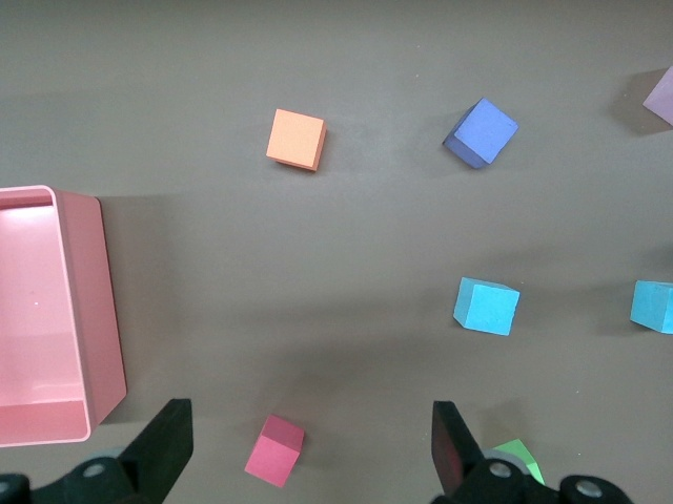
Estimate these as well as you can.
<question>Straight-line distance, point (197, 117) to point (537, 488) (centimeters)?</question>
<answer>57.7 cm.</answer>
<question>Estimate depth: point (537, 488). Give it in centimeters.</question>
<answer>10.3 cm.</answer>
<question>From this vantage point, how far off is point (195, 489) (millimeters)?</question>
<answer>619 mm.</answer>
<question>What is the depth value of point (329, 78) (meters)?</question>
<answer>0.551 m.</answer>
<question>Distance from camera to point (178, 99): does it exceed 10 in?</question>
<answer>Yes.</answer>
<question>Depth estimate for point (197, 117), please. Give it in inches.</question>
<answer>22.0 in.</answer>
